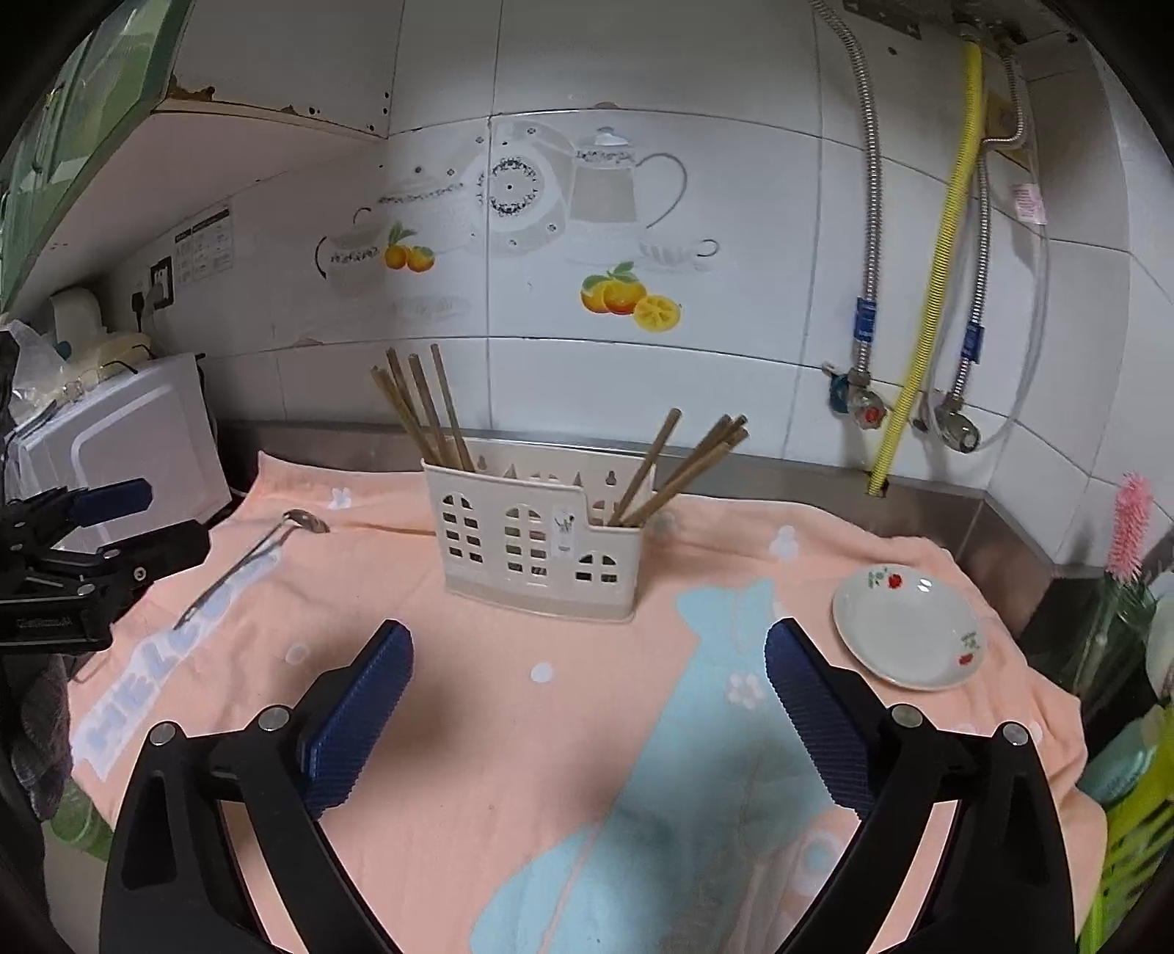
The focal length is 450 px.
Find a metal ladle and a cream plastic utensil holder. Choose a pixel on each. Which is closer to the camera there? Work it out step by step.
Metal ladle: at (299, 518), depth ≈ 47.8 cm
Cream plastic utensil holder: at (527, 544), depth ≈ 38.0 cm
Compare the depths: 38.0 < 47.8
Closer to the camera: cream plastic utensil holder
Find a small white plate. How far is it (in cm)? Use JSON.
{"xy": [907, 624], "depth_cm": 38.0}
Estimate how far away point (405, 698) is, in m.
0.321
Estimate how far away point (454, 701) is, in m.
0.325
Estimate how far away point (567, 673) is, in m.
0.360
